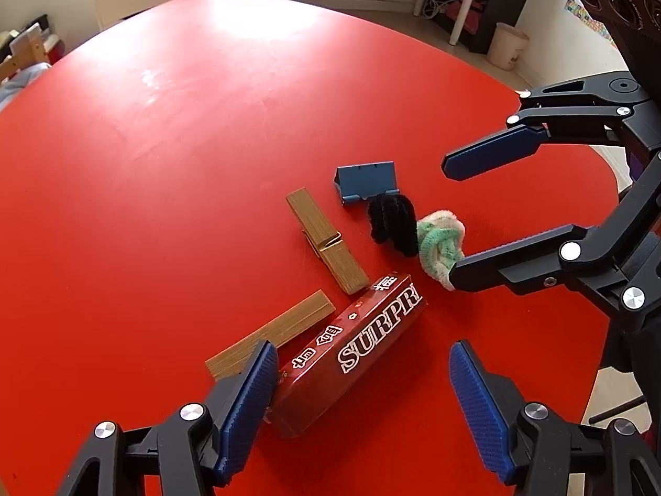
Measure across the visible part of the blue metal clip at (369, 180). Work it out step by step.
Physical size ~ 3.3 cm
Edges: (336, 187), (395, 176)
Size in the image = sqrt((395 - 336)**2 + (187 - 176)**2) = 60 px
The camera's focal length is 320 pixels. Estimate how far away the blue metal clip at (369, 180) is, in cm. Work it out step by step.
Distance from the camera = focal length * physical size / size in the image = 320 * 3.3 / 60 = 17.6 cm
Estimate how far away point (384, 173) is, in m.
0.171
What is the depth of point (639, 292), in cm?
7.0
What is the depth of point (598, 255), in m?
0.085
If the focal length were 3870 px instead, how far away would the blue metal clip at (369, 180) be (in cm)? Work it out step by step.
Distance from the camera = focal length * physical size / size in the image = 3870 * 3.3 / 60 = 212.8 cm
